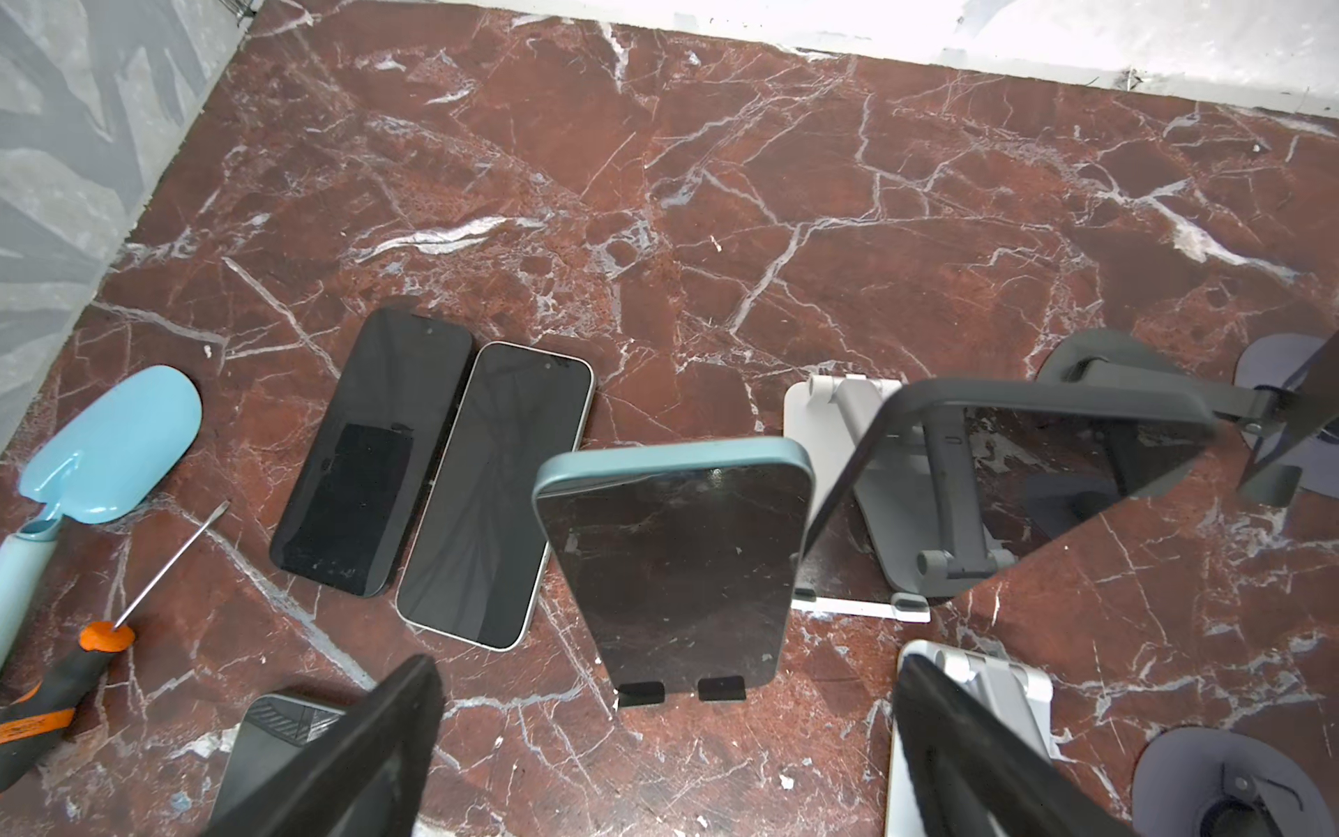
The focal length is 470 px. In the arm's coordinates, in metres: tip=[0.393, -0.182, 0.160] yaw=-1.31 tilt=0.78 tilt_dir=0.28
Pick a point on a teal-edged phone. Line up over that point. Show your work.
Teal-edged phone: at (674, 572)
Where the gripper would land: (671, 637)
Error right in the image: about 0.001 m
Error up in the image: about 0.020 m
Image right, in the arm's axes = (cos(yaw), sin(yaw)) = (cos(-1.31), sin(-1.31)) = (0.258, -0.966)
Image up, in the arm's axes = (-sin(yaw), cos(yaw)) = (0.966, 0.258)
Move = error right * image right + error up * image up = 0.001 * (0.258, -0.966) + 0.020 * (0.966, 0.258) = (0.020, 0.004) m
Target = tip + move = (0.393, -0.182) + (0.020, 0.004) = (0.413, -0.178) m
Distance to move = sqrt(0.020^2 + 0.004^2) = 0.02040 m
Lined up to begin with (within 0.02 m)? 0.02040 >= 0.02, so no
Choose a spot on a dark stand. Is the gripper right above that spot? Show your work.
Dark stand: at (642, 692)
Where the gripper would land: (671, 637)
Error right in the image: about -0.013 m
Error up in the image: about -0.026 m
Image right, in the arm's axes = (cos(yaw), sin(yaw)) = (cos(-1.31), sin(-1.31)) = (0.258, -0.966)
Image up, in the arm's axes = (-sin(yaw), cos(yaw)) = (0.966, 0.258)
Move = error right * image right + error up * image up = -0.013 * (0.258, -0.966) + (-0.026) * (0.966, 0.258) = (-0.028, 0.006) m
Target = tip + move = (0.393, -0.182) + (-0.028, 0.006) = (0.365, -0.176) m
Distance to move = sqrt((-0.028)^2 + 0.006^2) = 0.029 m
Lined up (within 0.02 m)? 0.029 >= 0.02, so no
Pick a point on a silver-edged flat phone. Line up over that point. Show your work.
Silver-edged flat phone: at (499, 492)
Where the gripper would land: (671, 637)
Error right in the image: about -0.092 m
Error up in the image: about 0.060 m
Image right, in the arm's axes = (cos(yaw), sin(yaw)) = (cos(-1.31), sin(-1.31)) = (0.258, -0.966)
Image up, in the arm's axes = (-sin(yaw), cos(yaw)) = (0.966, 0.258)
Move = error right * image right + error up * image up = -0.092 * (0.258, -0.966) + 0.060 * (0.966, 0.258) = (0.034, 0.104) m
Target = tip + move = (0.393, -0.182) + (0.034, 0.104) = (0.427, -0.078) m
Distance to move = sqrt(0.034^2 + 0.104^2) = 0.109 m
Lined up to begin with (within 0.02 m)? 0.109 >= 0.02, so no
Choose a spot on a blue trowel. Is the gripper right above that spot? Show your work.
Blue trowel: at (116, 441)
Where the gripper would land: (671, 637)
Error right in the image: about -0.318 m
Error up in the image: about 0.088 m
Image right, in the arm's axes = (cos(yaw), sin(yaw)) = (cos(-1.31), sin(-1.31)) = (0.258, -0.966)
Image up, in the arm's axes = (-sin(yaw), cos(yaw)) = (0.966, 0.258)
Move = error right * image right + error up * image up = -0.318 * (0.258, -0.966) + 0.088 * (0.966, 0.258) = (0.003, 0.330) m
Target = tip + move = (0.393, -0.182) + (0.003, 0.330) = (0.396, 0.148) m
Distance to move = sqrt(0.003^2 + 0.330^2) = 0.330 m
Lined up (within 0.02 m)? 0.330 >= 0.02, so no
